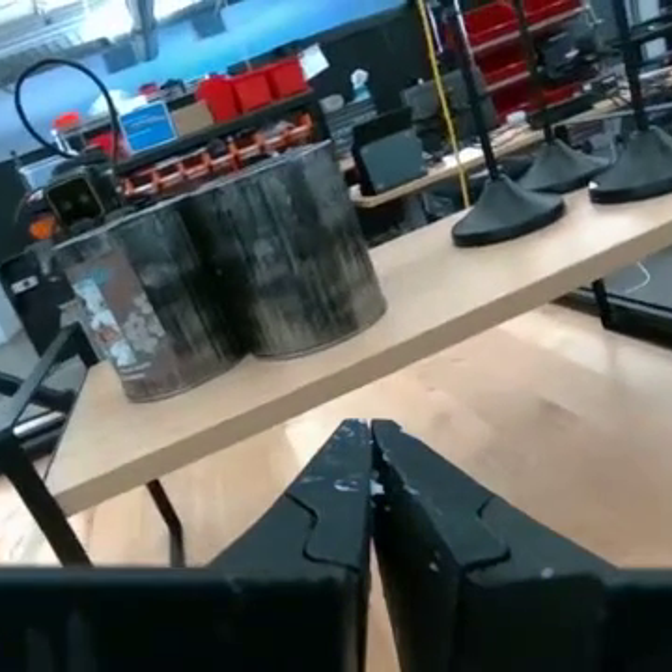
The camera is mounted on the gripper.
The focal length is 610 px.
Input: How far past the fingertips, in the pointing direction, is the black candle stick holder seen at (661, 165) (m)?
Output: 0.242 m
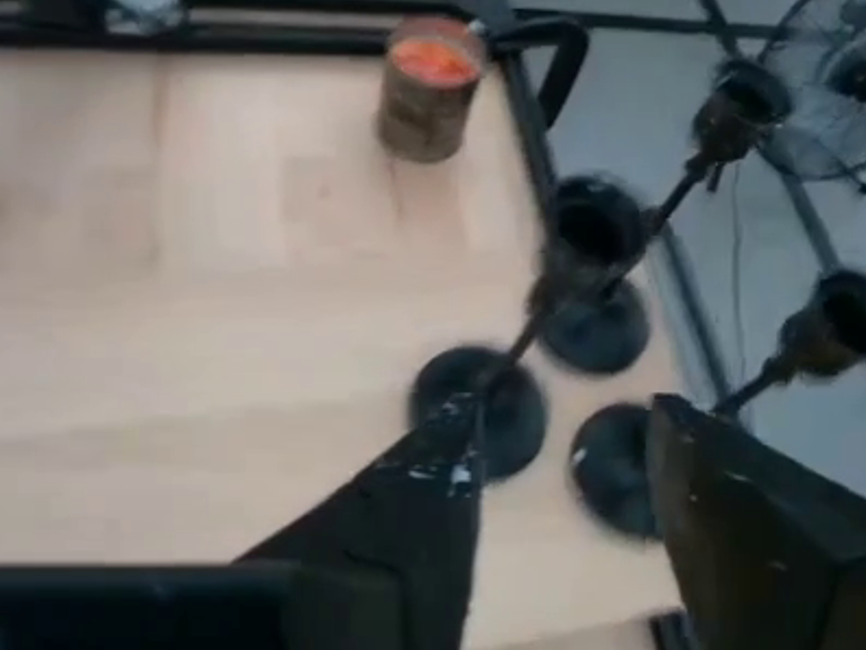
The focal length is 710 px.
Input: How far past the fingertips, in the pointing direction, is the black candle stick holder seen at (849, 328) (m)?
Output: 0.101 m
